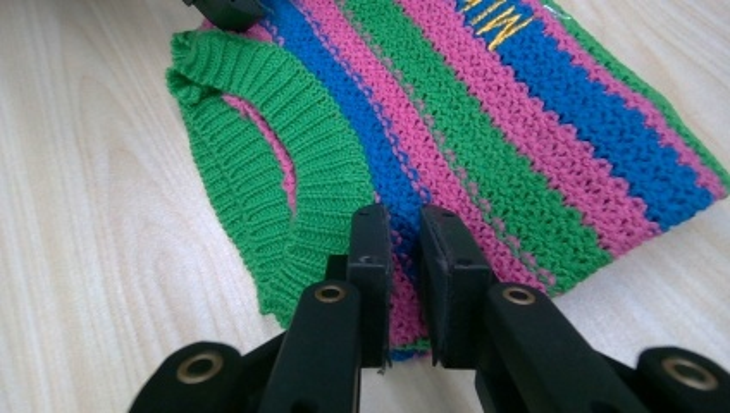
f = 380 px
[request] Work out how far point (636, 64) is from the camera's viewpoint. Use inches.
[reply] 5 in
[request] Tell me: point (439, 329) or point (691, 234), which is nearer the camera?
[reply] point (439, 329)
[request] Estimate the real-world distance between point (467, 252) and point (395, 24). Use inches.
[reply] 4 in
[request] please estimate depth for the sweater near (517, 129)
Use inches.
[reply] 4 in
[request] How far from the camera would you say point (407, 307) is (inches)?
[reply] 4 in
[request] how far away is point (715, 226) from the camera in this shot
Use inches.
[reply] 4 in
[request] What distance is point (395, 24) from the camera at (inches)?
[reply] 5 in
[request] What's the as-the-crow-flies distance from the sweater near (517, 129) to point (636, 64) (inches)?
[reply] 3 in
